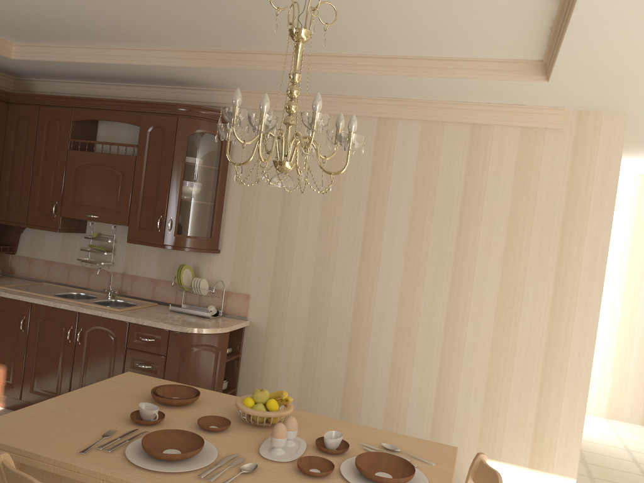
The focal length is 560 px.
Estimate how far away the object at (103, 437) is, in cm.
188.2
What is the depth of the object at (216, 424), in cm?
212.5
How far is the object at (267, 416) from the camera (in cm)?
226.8
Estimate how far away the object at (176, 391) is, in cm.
236.4
